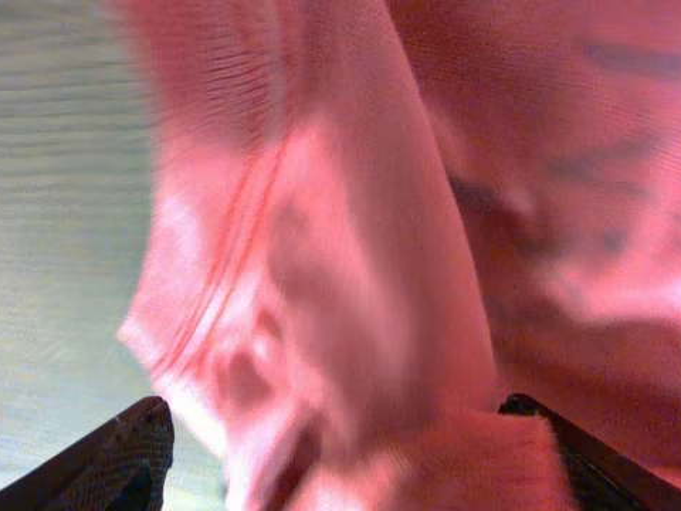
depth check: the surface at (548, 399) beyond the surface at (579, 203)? Yes.
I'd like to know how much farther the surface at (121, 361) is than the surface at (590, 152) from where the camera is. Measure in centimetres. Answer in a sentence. The surface at (121, 361) is 6.8 cm farther back.
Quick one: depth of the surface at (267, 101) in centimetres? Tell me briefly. Estimated at 9.6 cm.
